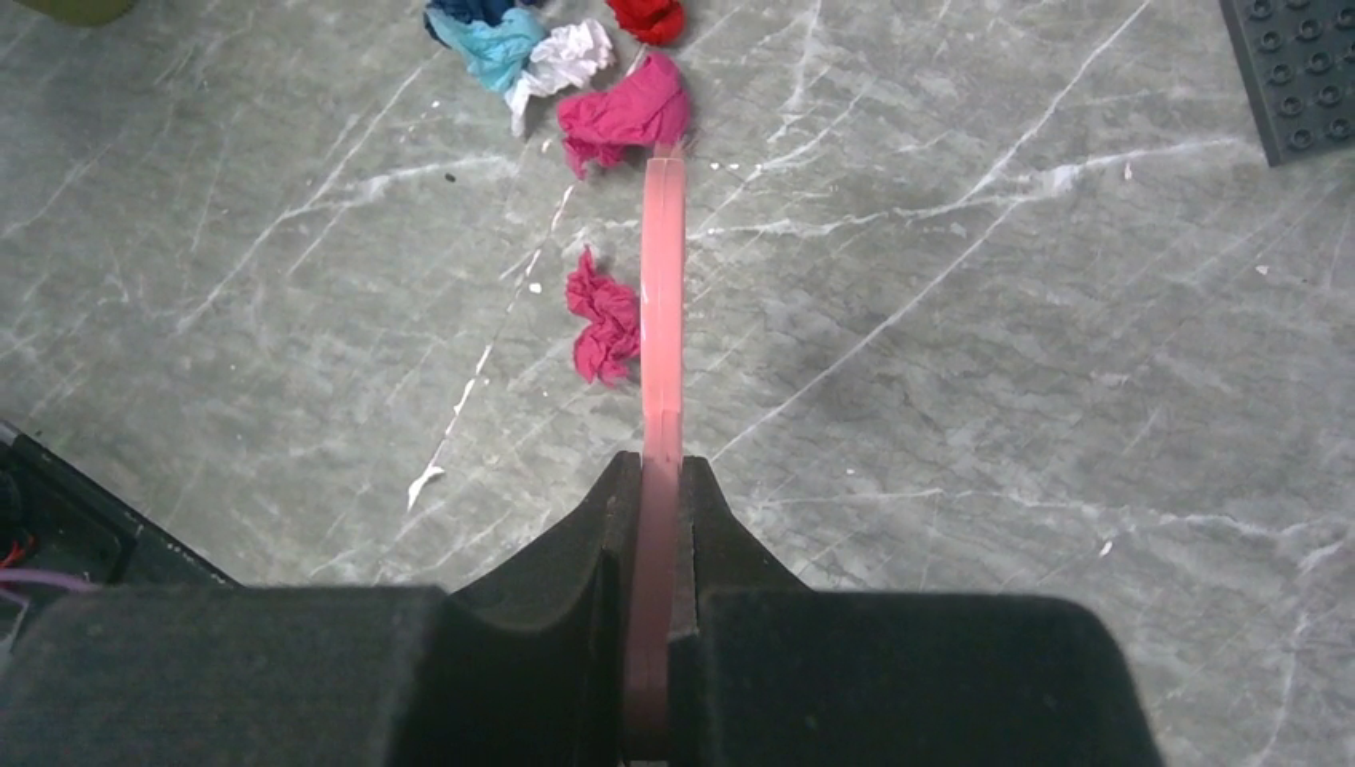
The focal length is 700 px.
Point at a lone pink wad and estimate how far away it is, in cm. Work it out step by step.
Position in the image: (603, 318)
Edge pixels: (599, 271), (612, 383)
Size in pixels = √((612 − 599)² + (383 − 271)²) = 113 px
Actual size ≈ 6.1 cm
Depth = focal length × actual size ÷ size in pixels = 700 × 6.1 ÷ 113 = 37.8 cm
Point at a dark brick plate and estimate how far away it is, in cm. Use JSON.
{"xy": [1303, 74], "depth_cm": 32.1}
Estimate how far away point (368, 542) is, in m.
0.417
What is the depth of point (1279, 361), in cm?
32.8
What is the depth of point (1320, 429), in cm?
32.5
